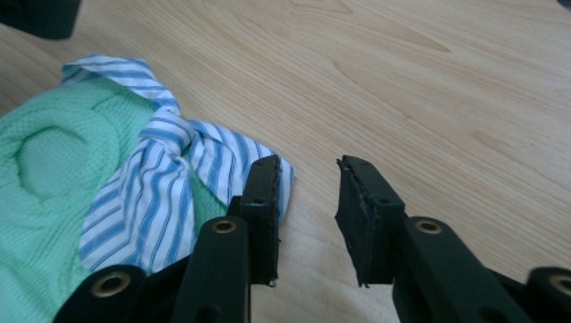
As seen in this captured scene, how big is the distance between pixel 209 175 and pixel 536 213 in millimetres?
153

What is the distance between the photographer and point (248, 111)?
0.568 ft

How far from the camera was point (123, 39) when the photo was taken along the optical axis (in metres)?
0.21

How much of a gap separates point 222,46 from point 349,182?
150 millimetres

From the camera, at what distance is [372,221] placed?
0.243 feet

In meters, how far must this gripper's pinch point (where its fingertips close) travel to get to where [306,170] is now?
0.04

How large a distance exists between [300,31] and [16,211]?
18.6 centimetres

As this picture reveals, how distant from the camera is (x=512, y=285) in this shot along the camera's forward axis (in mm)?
61

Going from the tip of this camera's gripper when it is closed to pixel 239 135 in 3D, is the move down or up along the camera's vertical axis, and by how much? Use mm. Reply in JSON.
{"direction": "up", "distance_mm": 20}

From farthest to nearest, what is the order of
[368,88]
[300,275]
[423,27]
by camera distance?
1. [423,27]
2. [368,88]
3. [300,275]

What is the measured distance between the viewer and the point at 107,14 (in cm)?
22.3

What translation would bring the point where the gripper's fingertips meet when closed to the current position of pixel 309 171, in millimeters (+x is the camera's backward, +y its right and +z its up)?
(-41, 4, 1)

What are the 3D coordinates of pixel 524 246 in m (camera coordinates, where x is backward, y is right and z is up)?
(-0.131, 0.108, -0.039)

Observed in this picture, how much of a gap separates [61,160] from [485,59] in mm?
248

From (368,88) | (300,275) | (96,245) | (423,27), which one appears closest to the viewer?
(96,245)

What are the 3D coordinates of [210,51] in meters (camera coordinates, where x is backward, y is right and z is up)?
(-0.198, -0.050, 0.074)

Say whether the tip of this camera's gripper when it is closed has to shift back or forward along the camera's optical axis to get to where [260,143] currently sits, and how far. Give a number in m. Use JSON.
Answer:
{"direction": "forward", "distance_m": 0.050}

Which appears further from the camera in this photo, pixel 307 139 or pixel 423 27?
pixel 423 27

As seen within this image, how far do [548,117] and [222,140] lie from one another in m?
0.18

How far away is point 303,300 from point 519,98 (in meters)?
0.17

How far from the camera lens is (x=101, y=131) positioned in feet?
0.47

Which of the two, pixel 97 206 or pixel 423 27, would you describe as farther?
pixel 423 27

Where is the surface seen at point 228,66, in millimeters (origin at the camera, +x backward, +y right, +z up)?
(-191, -37, 62)

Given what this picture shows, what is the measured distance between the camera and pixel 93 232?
0.345 ft

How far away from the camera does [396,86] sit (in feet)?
0.58

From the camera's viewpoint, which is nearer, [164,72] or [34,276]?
[34,276]

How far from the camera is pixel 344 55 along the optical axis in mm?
191
